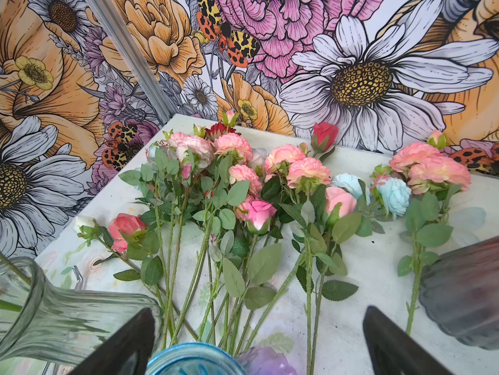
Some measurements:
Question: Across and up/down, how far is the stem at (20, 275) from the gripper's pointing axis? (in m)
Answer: left 0.24 m, then down 0.07 m

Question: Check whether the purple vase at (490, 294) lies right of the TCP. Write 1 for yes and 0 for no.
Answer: 1

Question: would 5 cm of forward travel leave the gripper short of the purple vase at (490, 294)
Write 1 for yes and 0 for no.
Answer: 1

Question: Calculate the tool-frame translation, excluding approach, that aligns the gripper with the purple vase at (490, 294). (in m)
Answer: right 0.22 m, then down 0.08 m

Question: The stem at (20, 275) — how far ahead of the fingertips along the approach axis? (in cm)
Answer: about 9 cm

